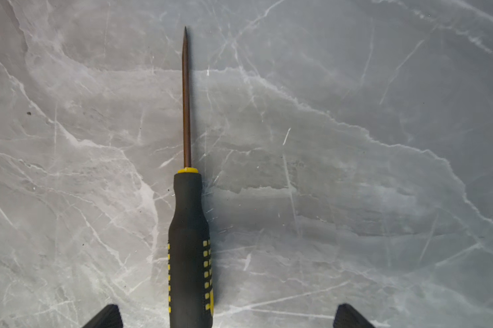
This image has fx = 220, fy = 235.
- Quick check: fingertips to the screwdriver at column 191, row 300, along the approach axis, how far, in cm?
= 2.6
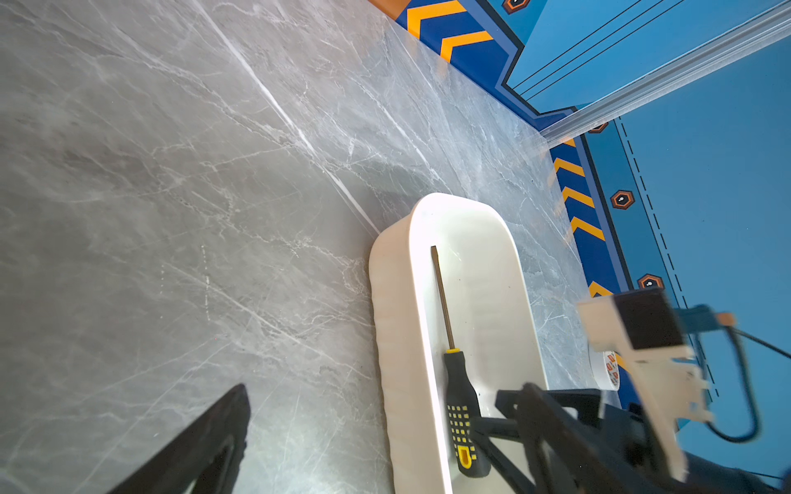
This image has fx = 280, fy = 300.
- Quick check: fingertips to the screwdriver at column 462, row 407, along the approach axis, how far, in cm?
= 9.3
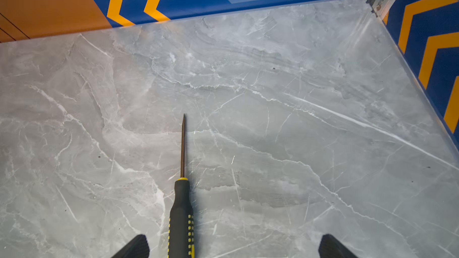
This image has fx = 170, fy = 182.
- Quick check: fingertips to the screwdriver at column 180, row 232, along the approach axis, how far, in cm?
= 6.3
